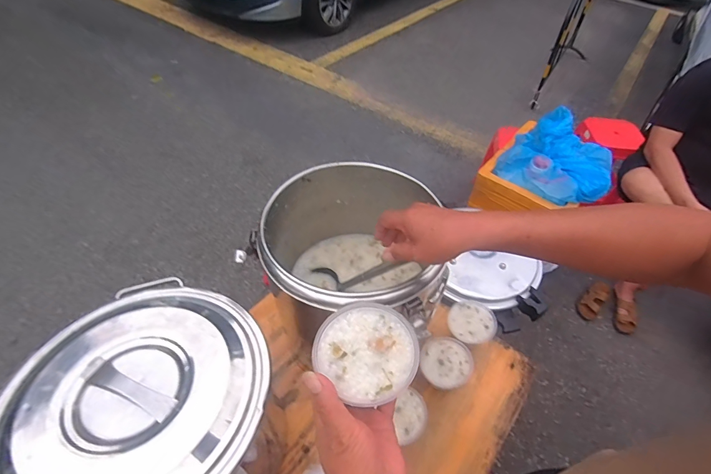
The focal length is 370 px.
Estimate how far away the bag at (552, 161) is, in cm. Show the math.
Edges: (524, 132), (592, 202)
Physical span ≈ 30.5 cm
Span in the image = √((592 - 524)² + (202 - 132)²) = 98 px
Depth = focal length × physical span / span in the image = 370 × 30.5 / 98 = 115.2 cm
